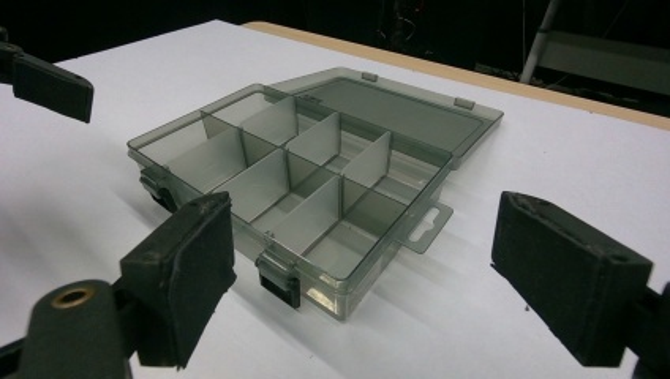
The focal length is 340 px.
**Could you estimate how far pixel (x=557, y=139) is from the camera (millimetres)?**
318 mm.

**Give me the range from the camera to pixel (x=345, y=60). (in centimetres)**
47.1 cm.

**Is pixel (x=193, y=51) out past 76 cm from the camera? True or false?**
False.

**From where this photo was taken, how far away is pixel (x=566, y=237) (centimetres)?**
7.0 cm.

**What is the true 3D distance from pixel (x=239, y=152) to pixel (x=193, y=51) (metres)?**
0.319 m.

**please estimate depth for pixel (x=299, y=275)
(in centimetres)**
17.6 cm.

